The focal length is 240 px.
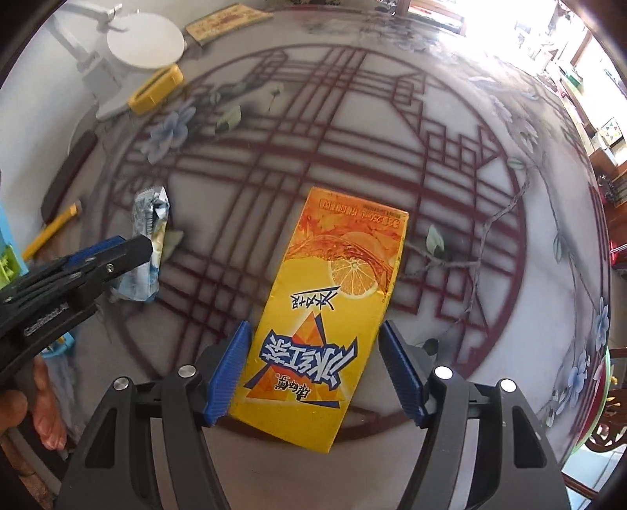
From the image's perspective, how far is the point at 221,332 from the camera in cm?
14.2

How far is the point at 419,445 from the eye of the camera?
0.375ft

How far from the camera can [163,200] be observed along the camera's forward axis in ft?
0.50

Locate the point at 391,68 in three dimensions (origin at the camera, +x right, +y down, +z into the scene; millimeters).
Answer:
(88, -223, 195)

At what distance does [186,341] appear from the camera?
142 millimetres

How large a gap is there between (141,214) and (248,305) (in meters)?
0.11

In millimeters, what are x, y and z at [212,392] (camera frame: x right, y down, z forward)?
(-33, 42, 66)

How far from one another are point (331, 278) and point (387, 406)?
3.59 inches

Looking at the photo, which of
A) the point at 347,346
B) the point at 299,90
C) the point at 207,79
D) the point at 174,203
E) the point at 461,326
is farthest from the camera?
the point at 207,79

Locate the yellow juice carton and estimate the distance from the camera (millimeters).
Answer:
(333, 306), 100 millimeters

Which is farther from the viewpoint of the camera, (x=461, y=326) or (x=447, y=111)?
(x=447, y=111)

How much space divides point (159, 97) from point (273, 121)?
195 mm

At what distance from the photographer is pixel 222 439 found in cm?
12.4

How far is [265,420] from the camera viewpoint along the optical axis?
90 mm

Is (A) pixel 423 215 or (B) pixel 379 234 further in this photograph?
(A) pixel 423 215

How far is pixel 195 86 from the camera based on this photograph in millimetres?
213

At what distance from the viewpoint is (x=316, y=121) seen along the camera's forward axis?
0.18 m

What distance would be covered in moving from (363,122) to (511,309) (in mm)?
188
